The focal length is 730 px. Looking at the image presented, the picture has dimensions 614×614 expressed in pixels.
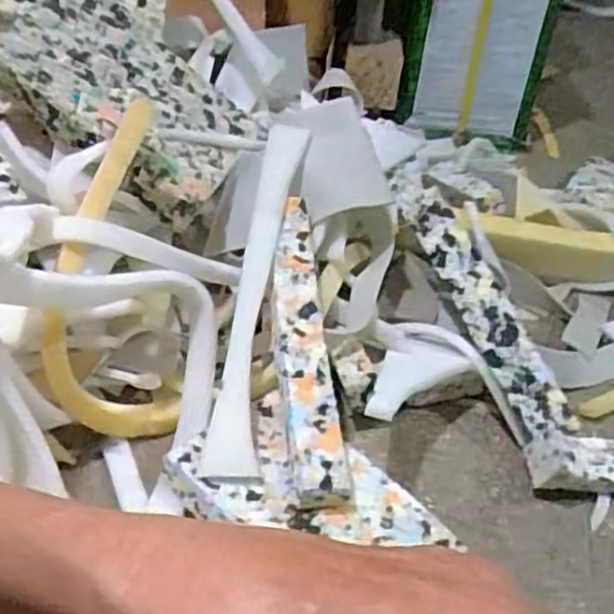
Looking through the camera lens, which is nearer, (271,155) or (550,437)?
(550,437)

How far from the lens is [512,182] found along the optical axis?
3.001 feet

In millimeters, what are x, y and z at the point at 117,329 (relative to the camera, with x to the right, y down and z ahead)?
(-183, 21, 694)

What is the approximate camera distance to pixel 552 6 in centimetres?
119.2

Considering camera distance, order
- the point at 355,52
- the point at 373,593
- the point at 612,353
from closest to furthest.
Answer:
the point at 373,593
the point at 612,353
the point at 355,52

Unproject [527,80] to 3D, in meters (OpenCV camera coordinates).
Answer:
(0.369, -0.381, 1.273)

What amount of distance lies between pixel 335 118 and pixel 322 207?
9.7 cm

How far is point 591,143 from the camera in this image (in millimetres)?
1485

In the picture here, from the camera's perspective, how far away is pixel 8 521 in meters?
0.209

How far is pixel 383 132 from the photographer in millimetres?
875

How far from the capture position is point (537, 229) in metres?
0.922

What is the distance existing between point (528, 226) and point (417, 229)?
18.4cm

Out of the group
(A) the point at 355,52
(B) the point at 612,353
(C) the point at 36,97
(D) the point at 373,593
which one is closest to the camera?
(D) the point at 373,593

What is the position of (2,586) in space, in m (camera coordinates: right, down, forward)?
(-0.087, 0.080, 0.203)

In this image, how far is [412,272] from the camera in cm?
87.9

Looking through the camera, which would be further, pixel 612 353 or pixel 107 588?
pixel 612 353

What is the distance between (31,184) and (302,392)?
31.2 centimetres

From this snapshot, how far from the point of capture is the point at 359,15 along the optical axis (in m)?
1.195

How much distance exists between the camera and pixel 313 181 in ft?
2.627

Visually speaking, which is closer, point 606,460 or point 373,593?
point 373,593

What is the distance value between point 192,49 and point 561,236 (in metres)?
0.527

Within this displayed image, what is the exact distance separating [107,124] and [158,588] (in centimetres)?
56.4

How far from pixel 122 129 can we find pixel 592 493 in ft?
1.765
